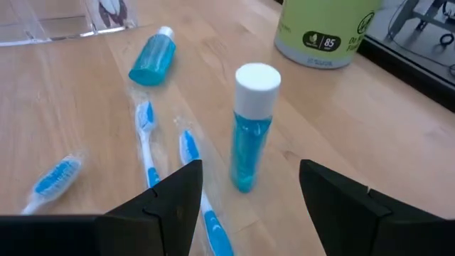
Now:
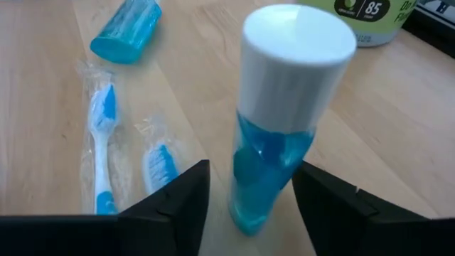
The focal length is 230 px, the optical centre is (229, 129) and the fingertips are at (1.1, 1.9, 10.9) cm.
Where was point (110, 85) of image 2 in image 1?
[148, 101]
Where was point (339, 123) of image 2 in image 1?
[305, 123]
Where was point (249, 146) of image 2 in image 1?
[241, 128]
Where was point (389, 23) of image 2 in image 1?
[343, 52]
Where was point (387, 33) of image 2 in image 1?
[342, 59]
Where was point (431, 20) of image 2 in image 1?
[376, 47]
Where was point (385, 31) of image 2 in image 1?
[341, 58]
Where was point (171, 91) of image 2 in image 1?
[187, 103]
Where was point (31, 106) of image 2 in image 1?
[92, 116]
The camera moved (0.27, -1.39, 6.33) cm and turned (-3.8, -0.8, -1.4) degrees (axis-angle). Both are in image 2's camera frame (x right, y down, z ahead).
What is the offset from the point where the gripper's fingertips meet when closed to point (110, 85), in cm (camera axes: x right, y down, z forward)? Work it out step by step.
In image 1: (148, 101)
Lens distortion: small
Corrected for the turn = (148, 101) rotated by (3.8, 0.8, 1.4) degrees = (152, 84)
Disparity in x = 152 - 110 = 42 px
Pixels from centre = 152 - 229 = -77 px
Depth = (focal length × move right - pixels from centre × move ahead) / disparity = (230 × 0.27 - (-77) × 6.33) / 42 = (62.1 - (-487.41)) / 42 = 549.51 / 42 = 13.1 cm
Right of the camera = (x - centre x) × depth / focal length = (110 - 229) × 13.1 / 230 = -6.8 cm
Down from the camera = (y - centre y) × depth / focal length = (85 - 129) × 13.1 / 230 = -2.5 cm
From the fingertips = (right, down, depth) - fingertips = (-6.8, -2.5, 13.1) - (1.1, 1.9, 10.9) = (-7.9, -4.4, 2.2) cm
Between the fingers? no
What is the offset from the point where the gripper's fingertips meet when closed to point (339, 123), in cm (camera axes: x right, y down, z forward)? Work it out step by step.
In image 1: (305, 123)
Lens distortion: small
Corrected for the turn = (305, 123) rotated by (3.8, 0.8, 1.4) degrees = (309, 110)
Disparity in x = 309 - 339 = -30 px
Pixels from centre = 309 - 229 = 80 px
Depth = (focal length × move right - pixels from centre × move ahead) / disparity = (230 × 0.27 - 80 × 6.33) / (-30) = (62.1 - 506.4) / (-30) = -444.3 / (-30) = 14.8 cm
Right of the camera = (x - centre x) × depth / focal length = (339 - 229) × 14.8 / 230 = 7.1 cm
Down from the camera = (y - centre y) × depth / focal length = (123 - 129) × 14.8 / 230 = -0.4 cm
From the fingertips = (right, down, depth) - fingertips = (7.1, -0.4, 14.8) - (1.1, 1.9, 10.9) = (6.0, -2.3, 3.9) cm
Between the fingers? no
